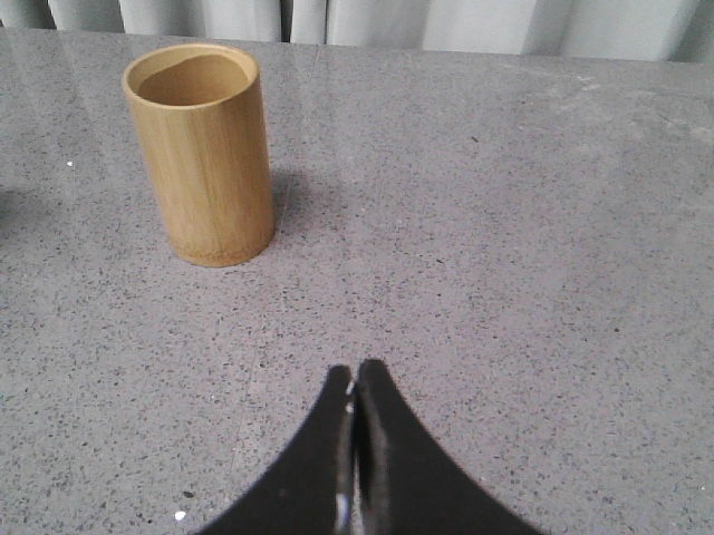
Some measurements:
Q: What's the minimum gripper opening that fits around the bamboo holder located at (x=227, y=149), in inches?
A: That'd be about 2.9 inches.
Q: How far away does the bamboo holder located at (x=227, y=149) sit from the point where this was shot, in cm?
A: The depth is 33.4 centimeters.
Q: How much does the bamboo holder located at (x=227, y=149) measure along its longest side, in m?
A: Around 0.147 meters long.
